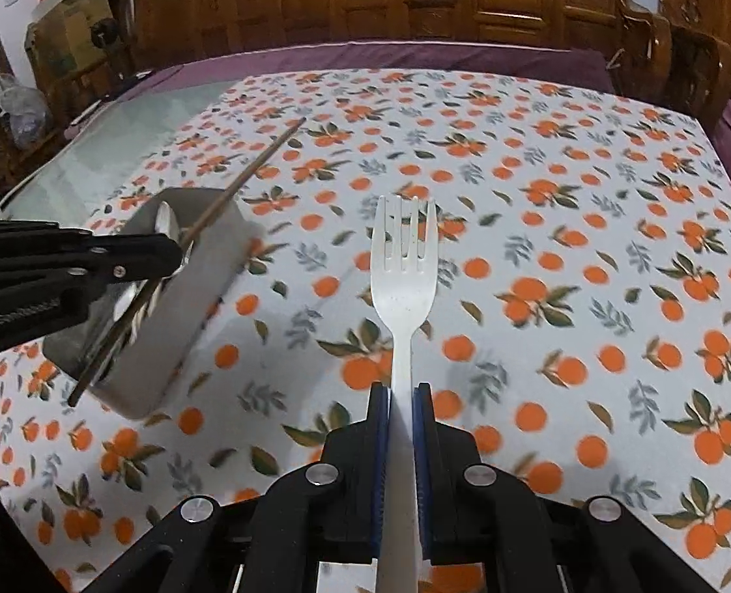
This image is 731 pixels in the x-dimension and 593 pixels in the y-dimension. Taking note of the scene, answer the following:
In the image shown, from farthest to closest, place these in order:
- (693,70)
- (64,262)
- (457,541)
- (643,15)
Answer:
1. (693,70)
2. (643,15)
3. (64,262)
4. (457,541)

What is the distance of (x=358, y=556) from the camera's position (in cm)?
6.4

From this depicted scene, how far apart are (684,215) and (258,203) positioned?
448mm

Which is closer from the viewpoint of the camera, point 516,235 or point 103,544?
point 103,544

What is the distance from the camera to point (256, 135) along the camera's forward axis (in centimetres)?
52.4

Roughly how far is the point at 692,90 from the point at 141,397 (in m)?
1.00

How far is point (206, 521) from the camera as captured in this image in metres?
0.06

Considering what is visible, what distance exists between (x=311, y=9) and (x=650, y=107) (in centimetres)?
119.4

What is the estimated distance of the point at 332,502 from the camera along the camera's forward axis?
7.4cm

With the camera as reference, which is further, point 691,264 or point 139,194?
point 139,194

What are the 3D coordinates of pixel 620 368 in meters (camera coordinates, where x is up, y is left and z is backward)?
(-0.049, -0.172, -0.231)

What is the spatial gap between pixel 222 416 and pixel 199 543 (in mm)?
220

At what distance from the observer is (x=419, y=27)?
1059 millimetres

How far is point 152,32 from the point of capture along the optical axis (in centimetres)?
144.2

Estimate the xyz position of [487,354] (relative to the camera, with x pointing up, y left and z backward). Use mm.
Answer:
(-39, -81, -258)

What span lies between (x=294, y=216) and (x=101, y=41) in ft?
5.95

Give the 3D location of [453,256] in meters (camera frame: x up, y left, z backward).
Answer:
(0.032, -0.070, -0.318)

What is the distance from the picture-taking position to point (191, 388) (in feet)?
0.92

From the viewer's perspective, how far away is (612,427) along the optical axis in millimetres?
208

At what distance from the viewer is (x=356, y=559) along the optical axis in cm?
6.5

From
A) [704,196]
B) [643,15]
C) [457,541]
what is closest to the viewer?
[457,541]

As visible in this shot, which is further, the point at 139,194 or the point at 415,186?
the point at 139,194

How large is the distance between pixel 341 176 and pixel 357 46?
0.94 m
